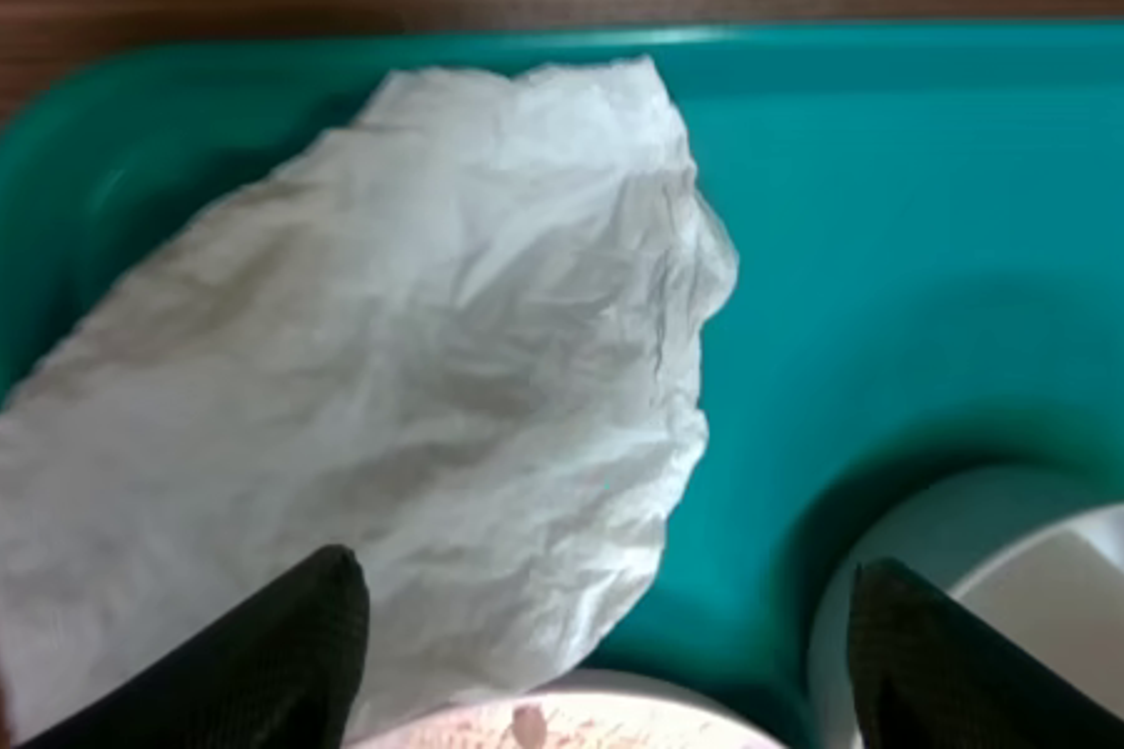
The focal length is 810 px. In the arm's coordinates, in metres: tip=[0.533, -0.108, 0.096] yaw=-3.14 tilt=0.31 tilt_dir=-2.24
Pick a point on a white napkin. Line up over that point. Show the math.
White napkin: pixel (378, 375)
Going straight down, the gripper lands at: (537, 381)
Gap right in the picture: about -0.033 m
Gap up in the picture: about 0.003 m
Picture right, in the arm's axes = (cos(yaw), sin(yaw)) = (cos(-3.14), sin(-3.14)) = (-1.000, -0.002)
Picture up, in the arm's axes = (-sin(yaw), cos(yaw)) = (0.002, -1.000)
Move = gap right * picture right + gap up * picture up = -0.033 * (-1.000, -0.002) + 0.003 * (0.002, -1.000) = (0.033, -0.003) m
Goal = tip + move = (0.533, -0.108) + (0.033, -0.003) = (0.566, -0.111) m
Length of the move = sqrt(0.033^2 + (-0.003)^2) = 0.033 m
Lined up already (within 0.02 m)? 0.033 >= 0.02, so no
